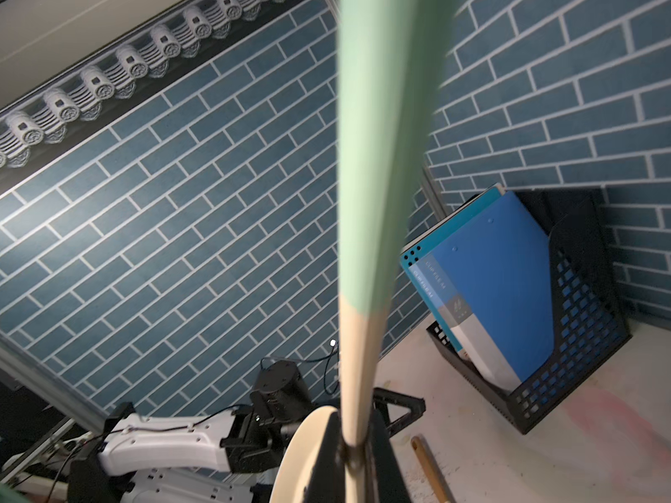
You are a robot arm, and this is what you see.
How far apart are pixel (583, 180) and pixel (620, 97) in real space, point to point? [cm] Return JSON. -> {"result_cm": 13.6}
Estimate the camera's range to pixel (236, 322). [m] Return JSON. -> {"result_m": 0.749}
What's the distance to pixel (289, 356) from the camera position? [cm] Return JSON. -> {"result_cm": 80.9}
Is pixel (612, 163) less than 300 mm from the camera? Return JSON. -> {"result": false}
